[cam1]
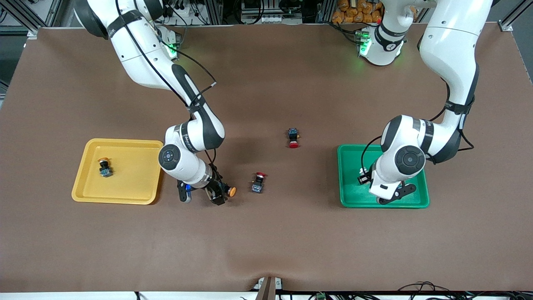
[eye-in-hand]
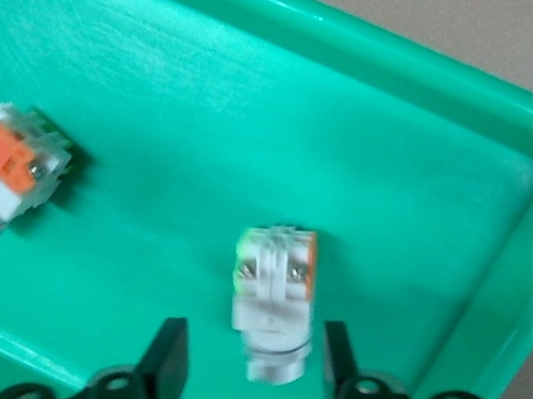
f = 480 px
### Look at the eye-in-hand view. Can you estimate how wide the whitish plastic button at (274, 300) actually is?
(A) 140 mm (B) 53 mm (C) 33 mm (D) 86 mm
(C)

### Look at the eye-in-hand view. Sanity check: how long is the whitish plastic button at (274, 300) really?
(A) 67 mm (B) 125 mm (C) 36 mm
(A)

